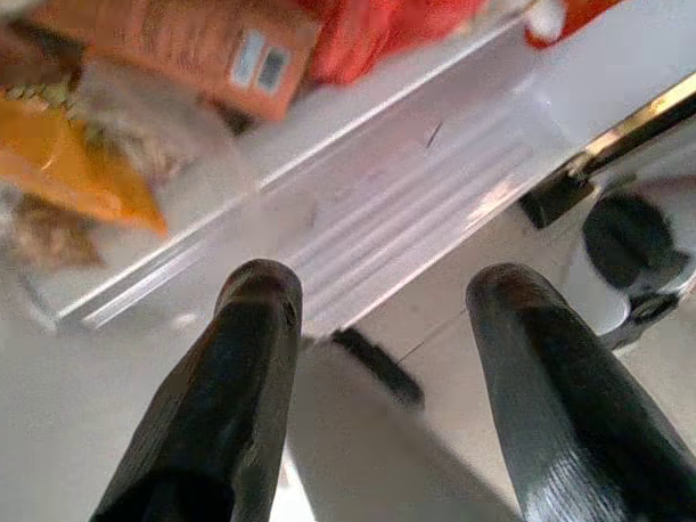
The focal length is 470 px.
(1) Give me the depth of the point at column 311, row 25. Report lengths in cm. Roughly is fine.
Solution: roughly 23 cm
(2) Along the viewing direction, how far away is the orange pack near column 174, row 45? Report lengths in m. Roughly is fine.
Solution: roughly 0.20 m
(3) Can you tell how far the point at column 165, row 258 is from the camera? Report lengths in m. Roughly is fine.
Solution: roughly 0.25 m
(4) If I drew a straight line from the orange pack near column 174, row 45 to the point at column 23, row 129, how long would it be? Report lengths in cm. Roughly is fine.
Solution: roughly 7 cm
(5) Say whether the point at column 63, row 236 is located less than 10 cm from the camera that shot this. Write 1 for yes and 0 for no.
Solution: 0
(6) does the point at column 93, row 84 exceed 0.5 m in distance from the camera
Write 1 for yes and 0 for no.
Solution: 0
